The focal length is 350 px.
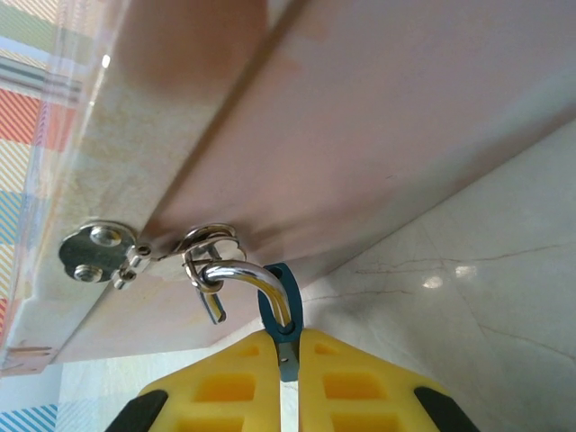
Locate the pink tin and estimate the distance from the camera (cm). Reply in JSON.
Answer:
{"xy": [342, 135], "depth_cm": 6.4}

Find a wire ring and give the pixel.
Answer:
(209, 241)

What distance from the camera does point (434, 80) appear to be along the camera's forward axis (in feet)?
0.186

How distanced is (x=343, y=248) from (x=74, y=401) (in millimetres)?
498

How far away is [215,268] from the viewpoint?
3.16 inches

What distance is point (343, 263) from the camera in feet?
0.389

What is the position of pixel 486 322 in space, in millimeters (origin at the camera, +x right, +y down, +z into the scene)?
(48, 25, 82)

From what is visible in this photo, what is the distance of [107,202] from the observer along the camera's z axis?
6.0 cm

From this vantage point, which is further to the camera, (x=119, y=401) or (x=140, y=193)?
(x=119, y=401)

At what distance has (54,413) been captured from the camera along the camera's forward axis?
0.587 meters

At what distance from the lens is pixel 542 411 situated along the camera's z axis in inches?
2.84

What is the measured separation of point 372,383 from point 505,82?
0.201 ft

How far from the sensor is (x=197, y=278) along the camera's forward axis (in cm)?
8.0

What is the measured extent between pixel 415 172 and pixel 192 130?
0.167 feet

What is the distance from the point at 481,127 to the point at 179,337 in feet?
0.445

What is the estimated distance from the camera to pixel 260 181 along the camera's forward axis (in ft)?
0.228

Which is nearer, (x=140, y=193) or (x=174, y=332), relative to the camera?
(x=140, y=193)

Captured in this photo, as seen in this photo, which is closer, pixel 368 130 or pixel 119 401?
pixel 368 130

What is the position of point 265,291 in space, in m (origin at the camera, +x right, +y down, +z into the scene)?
(-0.004, 0.018, 0.086)

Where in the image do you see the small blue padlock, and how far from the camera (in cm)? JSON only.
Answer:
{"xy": [280, 301], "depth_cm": 8.8}

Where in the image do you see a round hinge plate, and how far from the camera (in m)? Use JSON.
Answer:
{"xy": [100, 253], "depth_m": 0.069}
